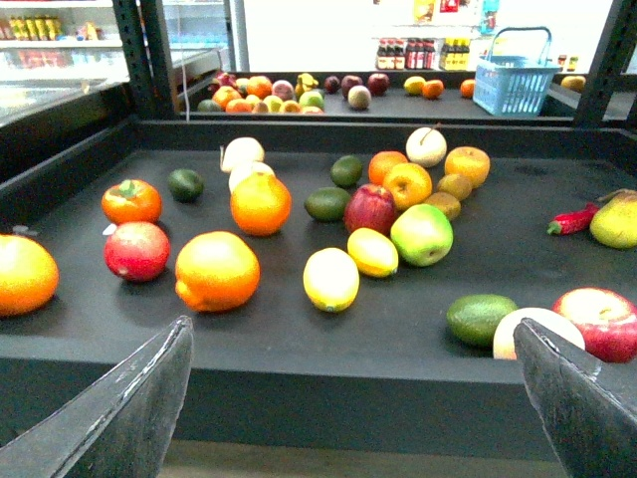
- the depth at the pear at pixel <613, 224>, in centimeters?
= 61.1
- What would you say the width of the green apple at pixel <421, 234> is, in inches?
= 3.3
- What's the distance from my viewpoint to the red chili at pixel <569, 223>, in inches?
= 25.5
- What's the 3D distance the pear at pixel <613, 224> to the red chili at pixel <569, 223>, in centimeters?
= 5.8
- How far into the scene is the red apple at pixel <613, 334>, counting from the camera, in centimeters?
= 38.1
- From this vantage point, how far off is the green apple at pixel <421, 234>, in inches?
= 21.9
